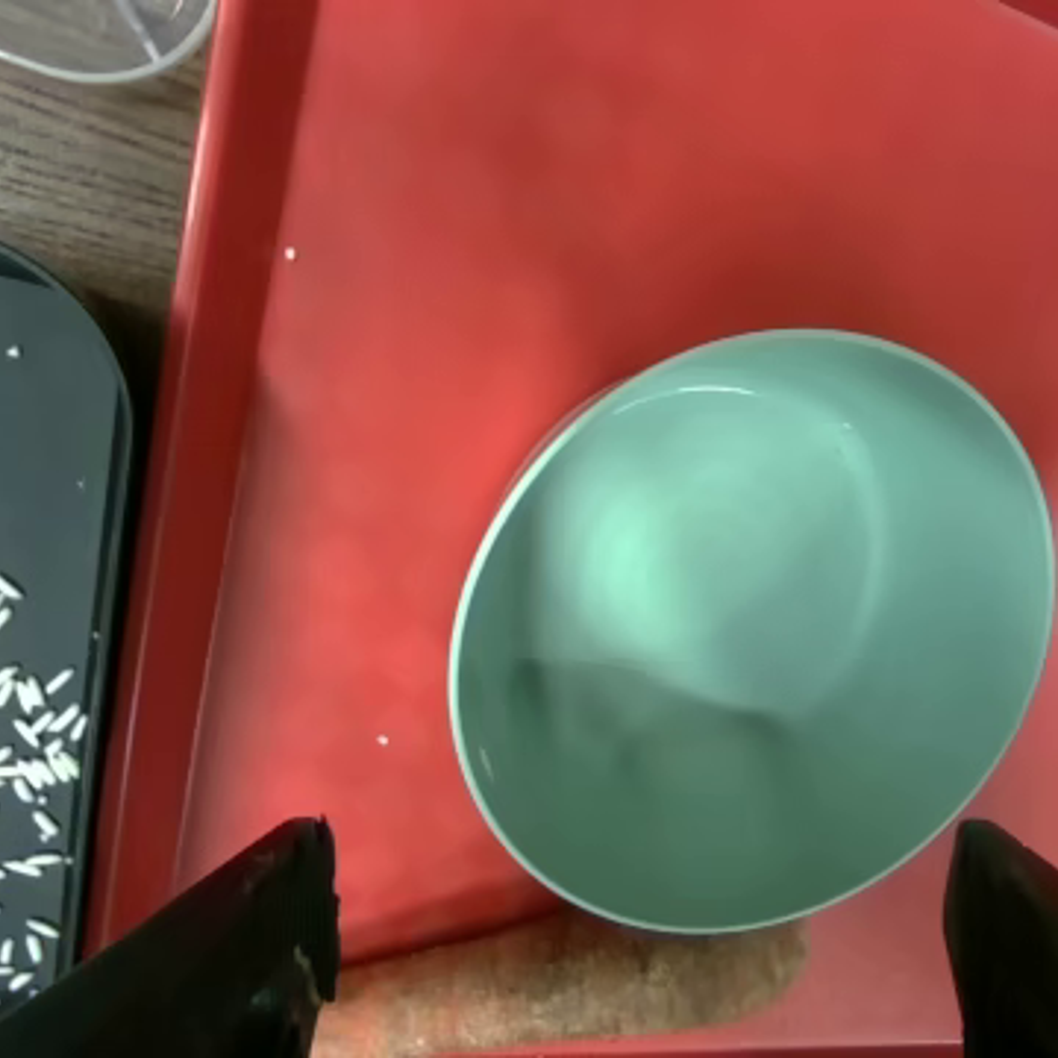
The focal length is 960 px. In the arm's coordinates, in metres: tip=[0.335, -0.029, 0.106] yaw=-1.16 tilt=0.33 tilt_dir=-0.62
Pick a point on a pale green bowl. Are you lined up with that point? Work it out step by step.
Pale green bowl: at (753, 615)
Spot straight below the gripper: (495, 554)
Error right in the picture ≈ 0.060 m
Error up in the picture ≈ -0.023 m
Picture right, in the arm's axes = (cos(yaw), sin(yaw)) = (cos(-1.16), sin(-1.16)) = (0.399, -0.917)
Picture up, in the arm's axes = (-sin(yaw), cos(yaw)) = (0.917, 0.399)
Move = error right · picture right + error up · picture up = 0.060 · (0.399, -0.917) + (-0.023) · (0.917, 0.399) = (0.003, -0.064) m
Target = tip + move = (0.335, -0.029) + (0.003, -0.064) = (0.338, -0.093) m
Length of the move = √(0.003² + (-0.064)²) = 0.064 m
Lined up (within 0.02 m)? 0.064 ≥ 0.02, so no
